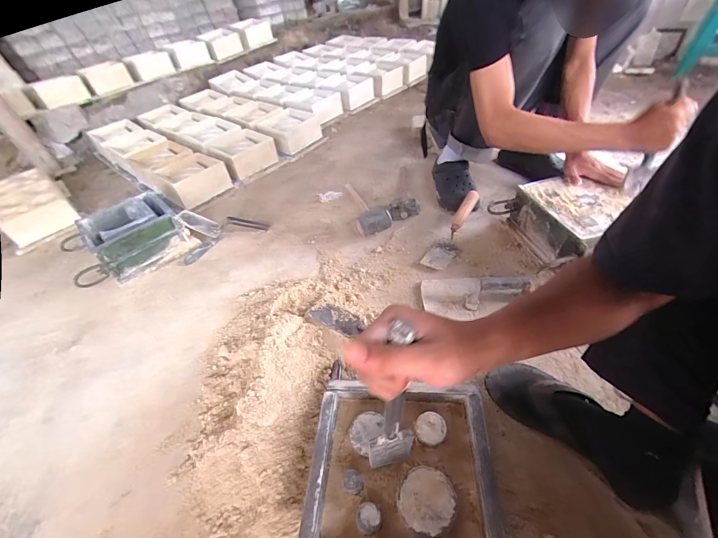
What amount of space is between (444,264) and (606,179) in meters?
0.451

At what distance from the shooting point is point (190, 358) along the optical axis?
0.710 metres

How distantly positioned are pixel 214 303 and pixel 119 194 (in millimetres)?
743

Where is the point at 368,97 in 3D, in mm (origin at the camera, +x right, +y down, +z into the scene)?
(52, -972, 1792)

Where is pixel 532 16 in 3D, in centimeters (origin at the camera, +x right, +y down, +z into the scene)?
(36.7, -53.6, 66.8)

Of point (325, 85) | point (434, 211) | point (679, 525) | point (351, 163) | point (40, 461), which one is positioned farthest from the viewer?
point (325, 85)

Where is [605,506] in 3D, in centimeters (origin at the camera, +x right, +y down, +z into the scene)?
(37.2, 35.8, 47.6)

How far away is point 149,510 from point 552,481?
65.9 cm

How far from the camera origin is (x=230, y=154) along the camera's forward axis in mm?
1166

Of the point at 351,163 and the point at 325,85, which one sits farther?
the point at 325,85

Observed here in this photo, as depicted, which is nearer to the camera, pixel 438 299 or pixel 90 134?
pixel 438 299

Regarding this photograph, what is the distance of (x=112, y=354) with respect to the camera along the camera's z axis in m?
0.723

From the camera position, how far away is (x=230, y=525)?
0.491 m

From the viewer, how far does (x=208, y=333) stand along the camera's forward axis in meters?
0.749

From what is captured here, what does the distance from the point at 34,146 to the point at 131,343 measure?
1149 mm

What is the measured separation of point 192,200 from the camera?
3.576ft

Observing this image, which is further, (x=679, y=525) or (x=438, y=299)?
(x=438, y=299)

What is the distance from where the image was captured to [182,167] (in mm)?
1098

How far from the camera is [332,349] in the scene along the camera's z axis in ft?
2.097

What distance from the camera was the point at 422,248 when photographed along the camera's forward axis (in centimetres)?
89.2

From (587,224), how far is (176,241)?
41.50 inches

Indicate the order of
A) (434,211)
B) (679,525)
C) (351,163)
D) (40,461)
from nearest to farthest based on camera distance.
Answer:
(679,525)
(40,461)
(434,211)
(351,163)

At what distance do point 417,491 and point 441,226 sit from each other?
0.692m
